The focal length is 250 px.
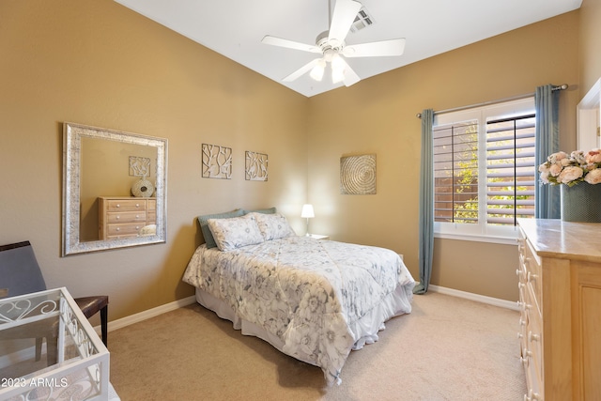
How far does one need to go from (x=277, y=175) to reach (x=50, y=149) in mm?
2556

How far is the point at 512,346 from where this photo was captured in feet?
6.79

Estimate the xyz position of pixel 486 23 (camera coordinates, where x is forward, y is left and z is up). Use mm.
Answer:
(2613, -1940, 1837)

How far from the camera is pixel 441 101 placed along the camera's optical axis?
10.4 feet

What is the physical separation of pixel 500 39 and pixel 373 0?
5.41ft

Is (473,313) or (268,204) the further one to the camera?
(268,204)

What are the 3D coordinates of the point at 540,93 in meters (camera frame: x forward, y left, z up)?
(2.48, -2.37, 1.06)

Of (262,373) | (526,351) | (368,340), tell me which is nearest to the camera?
(526,351)

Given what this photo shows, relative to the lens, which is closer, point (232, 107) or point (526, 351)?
point (526, 351)

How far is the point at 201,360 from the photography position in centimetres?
193

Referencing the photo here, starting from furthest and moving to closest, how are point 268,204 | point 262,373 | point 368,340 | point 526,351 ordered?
point 268,204 > point 368,340 > point 262,373 > point 526,351

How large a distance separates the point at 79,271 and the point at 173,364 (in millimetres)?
1178

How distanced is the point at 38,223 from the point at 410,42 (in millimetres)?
4007

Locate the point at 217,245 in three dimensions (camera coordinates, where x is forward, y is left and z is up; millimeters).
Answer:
(2768, 916, -497)

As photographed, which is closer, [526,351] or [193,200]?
[526,351]

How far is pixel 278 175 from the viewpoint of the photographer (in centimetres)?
399

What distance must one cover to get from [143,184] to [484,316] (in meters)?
3.72

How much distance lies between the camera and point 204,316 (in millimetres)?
2631

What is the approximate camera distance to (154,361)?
6.26 ft

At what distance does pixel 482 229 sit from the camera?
293 centimetres

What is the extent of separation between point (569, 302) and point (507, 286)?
255 centimetres

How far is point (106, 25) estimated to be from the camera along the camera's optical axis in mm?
2293

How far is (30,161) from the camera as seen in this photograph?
1.94m
